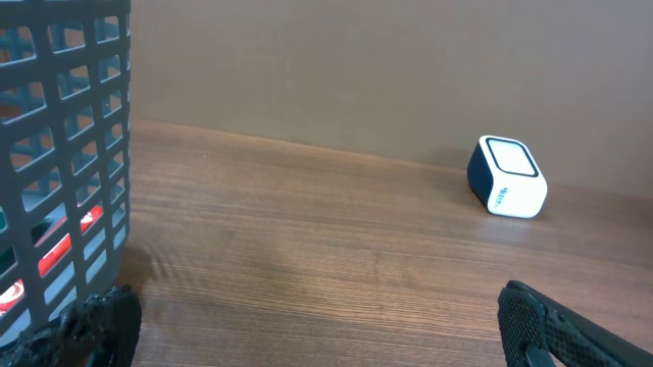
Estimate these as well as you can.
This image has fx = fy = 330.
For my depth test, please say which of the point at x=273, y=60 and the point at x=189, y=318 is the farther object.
The point at x=273, y=60
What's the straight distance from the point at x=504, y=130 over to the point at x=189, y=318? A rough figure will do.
Approx. 601 millimetres
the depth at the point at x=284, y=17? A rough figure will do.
Approx. 528 millimetres
